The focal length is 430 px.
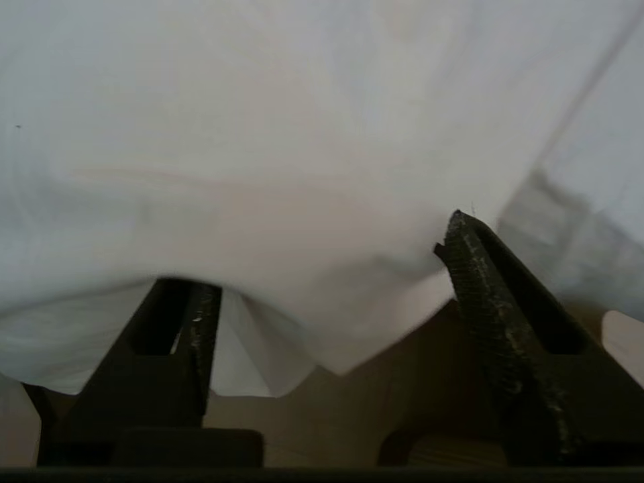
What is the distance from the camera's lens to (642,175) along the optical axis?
0.35m

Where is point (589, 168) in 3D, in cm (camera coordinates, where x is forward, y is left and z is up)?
(33.6, -20.6, 5.7)

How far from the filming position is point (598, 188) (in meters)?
0.34

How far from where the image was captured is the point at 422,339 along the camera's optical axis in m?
0.93

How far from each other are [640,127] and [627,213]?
0.234ft

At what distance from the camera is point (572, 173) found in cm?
33.2

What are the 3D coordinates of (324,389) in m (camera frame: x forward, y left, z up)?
(0.846, -0.003, -0.291)

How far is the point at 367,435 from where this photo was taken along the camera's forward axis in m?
0.86

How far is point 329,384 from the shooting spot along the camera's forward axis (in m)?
0.85

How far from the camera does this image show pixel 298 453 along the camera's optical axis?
0.81 meters

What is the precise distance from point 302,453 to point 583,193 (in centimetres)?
69.3

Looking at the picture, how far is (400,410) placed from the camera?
883 millimetres

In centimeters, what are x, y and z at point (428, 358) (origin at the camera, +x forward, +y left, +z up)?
(91.3, -22.3, -24.6)

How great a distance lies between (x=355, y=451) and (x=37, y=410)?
59.7 centimetres

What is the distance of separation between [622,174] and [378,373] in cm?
63.7

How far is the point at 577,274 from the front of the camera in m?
0.40
